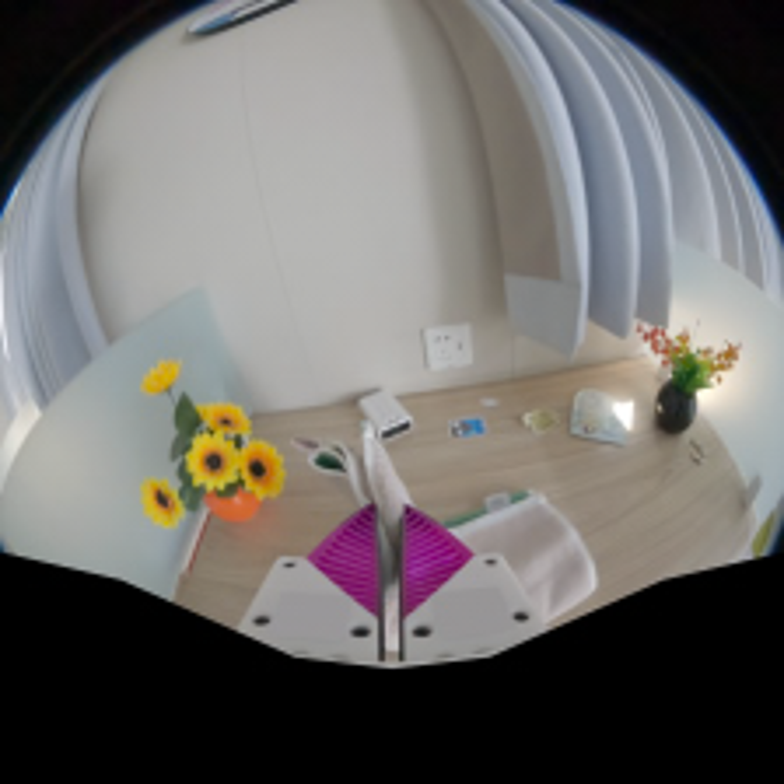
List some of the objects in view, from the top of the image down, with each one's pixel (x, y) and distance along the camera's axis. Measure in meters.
1. white wall socket: [446, 348]; 0.578 m
2. yellow sunflower: [162, 376]; 0.279 m
3. white box: [386, 414]; 0.549 m
4. yellow sunflower: [225, 418]; 0.369 m
5. yellow sticker: [540, 421]; 0.500 m
6. blue card: [460, 428]; 0.527 m
7. yellow sunflower: [211, 460]; 0.302 m
8. yellow sunflower: [264, 474]; 0.337 m
9. yellow sunflower: [162, 505]; 0.267 m
10. orange flower pot: [243, 505]; 0.391 m

